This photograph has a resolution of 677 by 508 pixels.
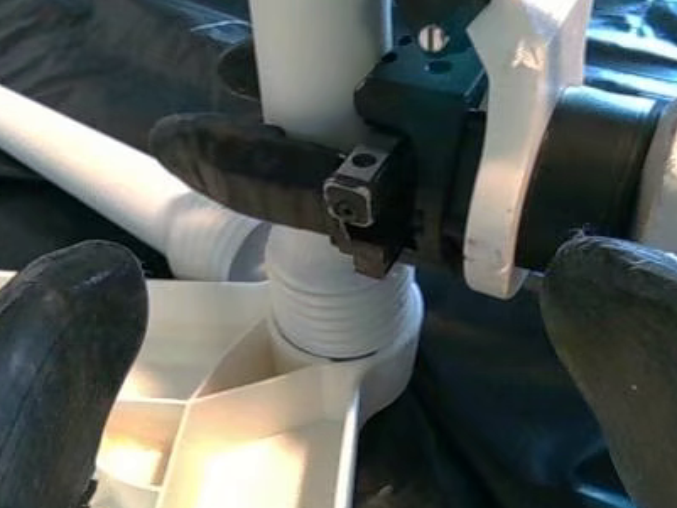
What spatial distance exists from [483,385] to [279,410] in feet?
0.265

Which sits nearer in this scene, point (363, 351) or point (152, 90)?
point (363, 351)

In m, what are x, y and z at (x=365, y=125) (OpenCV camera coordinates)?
(0.007, -0.034, 0.185)

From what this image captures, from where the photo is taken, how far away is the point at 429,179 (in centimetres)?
17.2

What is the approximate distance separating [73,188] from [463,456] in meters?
0.219

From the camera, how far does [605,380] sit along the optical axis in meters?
0.089

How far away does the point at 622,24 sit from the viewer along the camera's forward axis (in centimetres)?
48.3

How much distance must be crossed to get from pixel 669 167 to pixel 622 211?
16 mm

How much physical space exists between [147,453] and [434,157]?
0.467 ft

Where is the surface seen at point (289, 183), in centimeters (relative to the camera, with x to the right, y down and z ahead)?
(-1.3, -1.9, 18.3)

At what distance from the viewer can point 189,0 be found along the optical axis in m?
0.542

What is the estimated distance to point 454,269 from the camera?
18.4 cm

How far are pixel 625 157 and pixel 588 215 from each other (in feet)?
0.047

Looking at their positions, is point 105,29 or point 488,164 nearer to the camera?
point 488,164

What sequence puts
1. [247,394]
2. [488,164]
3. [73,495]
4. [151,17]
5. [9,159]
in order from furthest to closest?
[151,17], [9,159], [247,394], [488,164], [73,495]

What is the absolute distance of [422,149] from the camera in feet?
0.557

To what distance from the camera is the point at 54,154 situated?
0.335 metres

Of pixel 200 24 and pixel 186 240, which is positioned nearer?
pixel 186 240

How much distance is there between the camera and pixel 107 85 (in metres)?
0.449

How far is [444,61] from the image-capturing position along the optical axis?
169mm

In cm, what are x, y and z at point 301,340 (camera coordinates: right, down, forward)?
(-1.3, 3.0, 23.8)

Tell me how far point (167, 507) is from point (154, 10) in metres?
0.414

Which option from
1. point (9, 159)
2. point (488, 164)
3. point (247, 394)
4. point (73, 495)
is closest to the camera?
point (73, 495)
